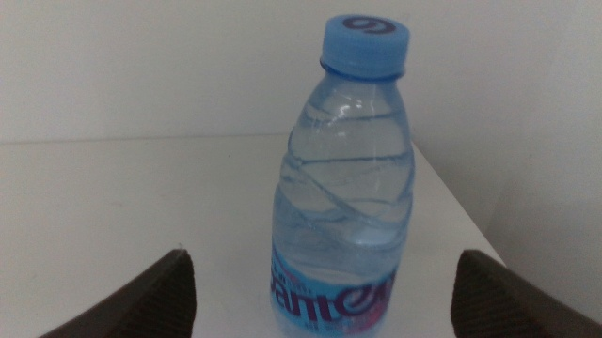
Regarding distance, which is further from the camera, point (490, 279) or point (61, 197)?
point (61, 197)

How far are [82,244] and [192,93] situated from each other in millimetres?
159

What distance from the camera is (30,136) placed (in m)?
0.377

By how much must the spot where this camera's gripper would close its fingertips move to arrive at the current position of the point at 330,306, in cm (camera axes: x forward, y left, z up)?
(7.7, -0.7, -3.2)

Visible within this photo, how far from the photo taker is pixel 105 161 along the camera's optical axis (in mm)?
358

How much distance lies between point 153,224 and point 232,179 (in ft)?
0.250

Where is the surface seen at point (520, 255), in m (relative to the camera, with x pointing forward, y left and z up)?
(0.477, -0.245, -0.098)

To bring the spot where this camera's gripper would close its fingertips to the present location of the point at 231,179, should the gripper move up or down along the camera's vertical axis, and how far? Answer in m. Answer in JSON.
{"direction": "up", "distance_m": 0.022}

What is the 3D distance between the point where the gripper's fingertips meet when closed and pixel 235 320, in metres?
0.144

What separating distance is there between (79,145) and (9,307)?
6.61 inches

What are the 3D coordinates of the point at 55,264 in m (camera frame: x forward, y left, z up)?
(0.266, 0.152, -0.060)

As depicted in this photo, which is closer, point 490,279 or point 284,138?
point 490,279

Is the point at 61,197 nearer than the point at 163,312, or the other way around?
the point at 163,312

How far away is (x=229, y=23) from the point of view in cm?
34.8

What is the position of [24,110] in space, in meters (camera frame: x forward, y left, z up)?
(0.360, 0.233, 0.049)

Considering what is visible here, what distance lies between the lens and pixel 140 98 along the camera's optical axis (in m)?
0.373

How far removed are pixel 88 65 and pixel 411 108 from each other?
29.7cm

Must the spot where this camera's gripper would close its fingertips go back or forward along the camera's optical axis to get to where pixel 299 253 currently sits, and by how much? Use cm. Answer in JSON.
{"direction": "forward", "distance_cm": 7.2}

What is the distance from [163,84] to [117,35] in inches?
2.07

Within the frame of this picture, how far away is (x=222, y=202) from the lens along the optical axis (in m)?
0.328

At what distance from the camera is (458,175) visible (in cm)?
49.3

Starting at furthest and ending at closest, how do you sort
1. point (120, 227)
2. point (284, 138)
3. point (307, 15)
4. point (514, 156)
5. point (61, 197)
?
point (514, 156) → point (284, 138) → point (307, 15) → point (61, 197) → point (120, 227)

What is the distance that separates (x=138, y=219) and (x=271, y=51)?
0.177 metres

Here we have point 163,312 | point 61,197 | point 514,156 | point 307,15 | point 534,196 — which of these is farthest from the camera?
point 514,156

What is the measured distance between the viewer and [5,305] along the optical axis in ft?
0.785

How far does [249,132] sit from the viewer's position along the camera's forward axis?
0.414 m

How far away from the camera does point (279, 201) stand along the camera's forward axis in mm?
194
